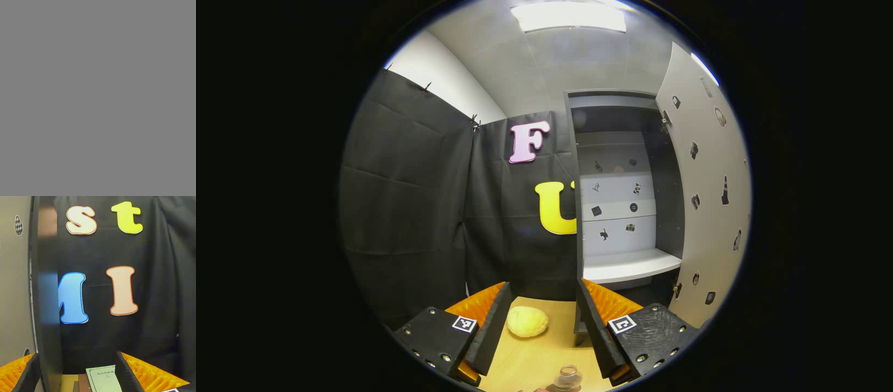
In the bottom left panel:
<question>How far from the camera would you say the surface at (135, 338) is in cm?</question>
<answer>Maybe 86.5 centimetres.</answer>
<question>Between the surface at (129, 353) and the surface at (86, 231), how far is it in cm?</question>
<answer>Estimated: 81.4 centimetres.</answer>
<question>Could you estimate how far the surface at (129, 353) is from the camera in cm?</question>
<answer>It's 86.1 centimetres away.</answer>
